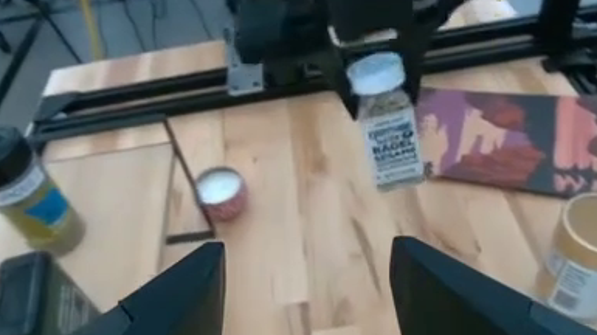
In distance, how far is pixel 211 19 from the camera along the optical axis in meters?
2.328

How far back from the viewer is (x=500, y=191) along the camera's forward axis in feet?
1.848

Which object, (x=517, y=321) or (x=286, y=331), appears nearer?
(x=517, y=321)

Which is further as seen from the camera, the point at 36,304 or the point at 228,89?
the point at 228,89

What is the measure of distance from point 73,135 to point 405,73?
0.535 metres

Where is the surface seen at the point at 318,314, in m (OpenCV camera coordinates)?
(0.019, 0.142, 0.488)

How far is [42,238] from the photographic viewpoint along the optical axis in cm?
36.7

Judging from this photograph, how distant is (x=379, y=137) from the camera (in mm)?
408

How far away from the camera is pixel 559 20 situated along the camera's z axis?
67.8 cm

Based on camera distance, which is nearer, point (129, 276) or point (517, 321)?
point (517, 321)

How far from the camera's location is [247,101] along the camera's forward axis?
28.59 inches

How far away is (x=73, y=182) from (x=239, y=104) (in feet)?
1.069

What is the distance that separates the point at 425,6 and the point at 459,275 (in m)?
0.307

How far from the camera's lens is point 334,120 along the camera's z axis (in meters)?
0.681

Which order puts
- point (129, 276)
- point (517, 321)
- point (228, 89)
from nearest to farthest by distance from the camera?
1. point (517, 321)
2. point (129, 276)
3. point (228, 89)

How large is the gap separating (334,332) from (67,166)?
0.296m

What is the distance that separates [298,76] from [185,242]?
300mm

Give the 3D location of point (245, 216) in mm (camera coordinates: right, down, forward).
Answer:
(-62, 57, 584)

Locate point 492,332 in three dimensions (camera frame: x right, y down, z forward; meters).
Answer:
(0.026, 0.022, 0.069)

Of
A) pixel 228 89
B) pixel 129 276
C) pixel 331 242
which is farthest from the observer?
pixel 228 89

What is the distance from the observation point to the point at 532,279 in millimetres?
485

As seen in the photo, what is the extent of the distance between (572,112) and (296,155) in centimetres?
33.4

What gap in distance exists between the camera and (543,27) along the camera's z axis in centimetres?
68.7
